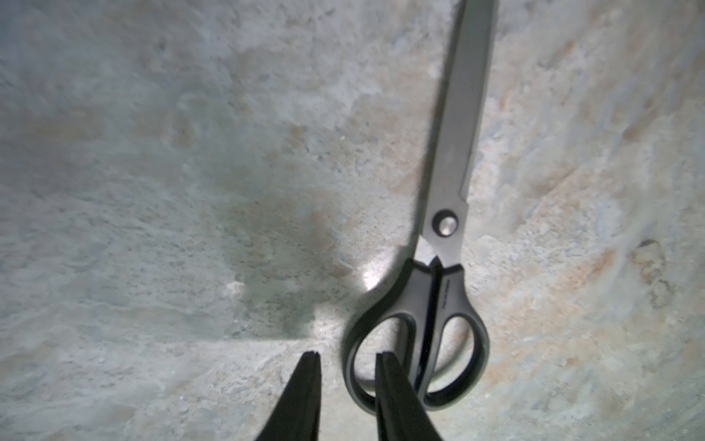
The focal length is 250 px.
### Camera distance of the point at (495,287)? A rough figure will do.
0.12 metres.

### Camera distance of the point at (130,337)? A rough figure will do.
0.10 metres.

### Camera distance of the point at (281,334)? A rough figure will do.
0.11 metres.

### Camera distance of the point at (65,278)? A rough figure will do.
0.09 metres.

### Camera distance of the point at (263,249)? A rough figure will do.
0.09 metres.

### Camera distance of the point at (154,215)? A rough figure will do.
0.08 metres.

